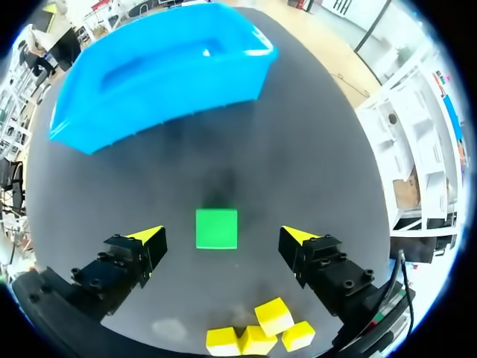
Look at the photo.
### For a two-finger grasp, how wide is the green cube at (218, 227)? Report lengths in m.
Close to 0.030 m.

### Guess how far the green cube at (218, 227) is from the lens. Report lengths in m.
Roughly 0.107 m.

